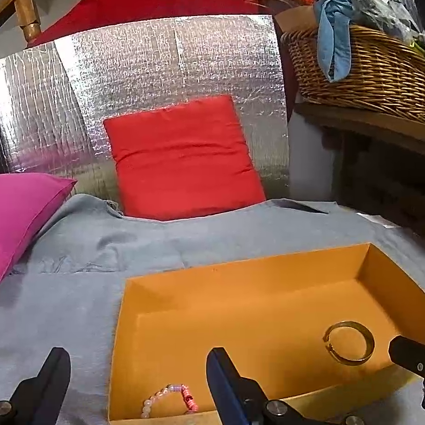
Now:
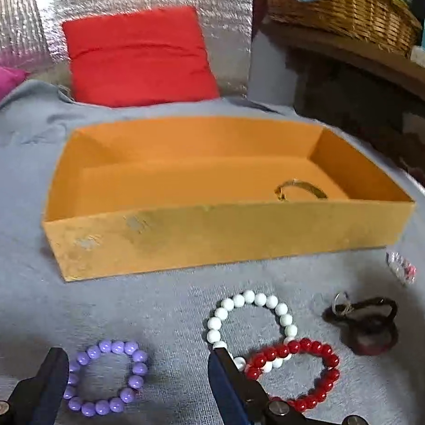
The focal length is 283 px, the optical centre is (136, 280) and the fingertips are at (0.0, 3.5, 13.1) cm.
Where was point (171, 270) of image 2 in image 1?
out of view
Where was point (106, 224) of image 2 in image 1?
[163, 423]
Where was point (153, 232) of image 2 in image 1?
out of view
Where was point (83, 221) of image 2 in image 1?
[144, 421]
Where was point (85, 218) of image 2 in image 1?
[145, 419]
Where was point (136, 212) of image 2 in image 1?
[192, 416]
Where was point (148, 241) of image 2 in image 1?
out of view
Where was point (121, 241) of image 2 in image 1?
out of view
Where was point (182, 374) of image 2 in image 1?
out of view
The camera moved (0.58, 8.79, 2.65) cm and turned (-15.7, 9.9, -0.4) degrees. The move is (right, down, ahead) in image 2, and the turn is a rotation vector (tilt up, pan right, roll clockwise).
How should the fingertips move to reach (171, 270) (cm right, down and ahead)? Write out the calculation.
Same point in image 1: out of view, so can't triangulate
Depth by eye ≈ 23.0 cm
Right of the camera = (x - centre x) · depth / focal length = (171 - 136) · 23.0 / 283 = 2.8 cm
Down from the camera = (y - centre y) · depth / focal length = (270 - 280) · 23.0 / 283 = -0.8 cm
From the fingertips = (right, down, depth) - fingertips = (2.8, -0.8, 23.0) - (0.0, 3.5, 13.1) = (2.8, -4.3, 9.9) cm
Between the fingers? no
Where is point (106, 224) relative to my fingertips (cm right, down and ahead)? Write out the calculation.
Same point in image 1: (163, 423)
Lens distortion: too large to triangulate
Depth by eye ≈ 18.7 cm
Right of the camera = (x - centre x) · depth / focal length = (106 - 136) · 18.7 / 283 = -2.0 cm
Down from the camera = (y - centre y) · depth / focal length = (224 - 280) · 18.7 / 283 = -3.7 cm
From the fingertips = (right, down, depth) - fingertips = (-2.0, -3.7, 18.7) - (0.0, 3.5, 13.1) = (-2.0, -7.2, 5.6) cm
Between the fingers? no
